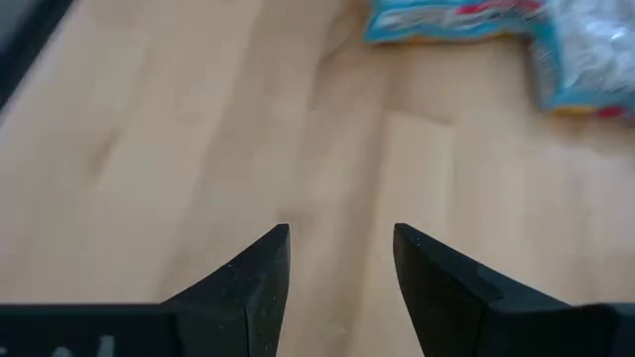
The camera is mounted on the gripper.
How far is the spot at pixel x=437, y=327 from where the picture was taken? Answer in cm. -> Approximately 7.7 cm.
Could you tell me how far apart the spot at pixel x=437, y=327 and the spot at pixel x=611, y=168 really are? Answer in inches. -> It's about 8.7 in.
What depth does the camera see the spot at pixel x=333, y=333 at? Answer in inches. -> 6.1 in from the camera.
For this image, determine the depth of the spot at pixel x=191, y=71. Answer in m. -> 0.188 m or so.
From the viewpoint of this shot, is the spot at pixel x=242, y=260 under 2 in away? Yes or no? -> No
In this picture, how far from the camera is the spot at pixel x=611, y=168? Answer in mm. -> About 213 mm.
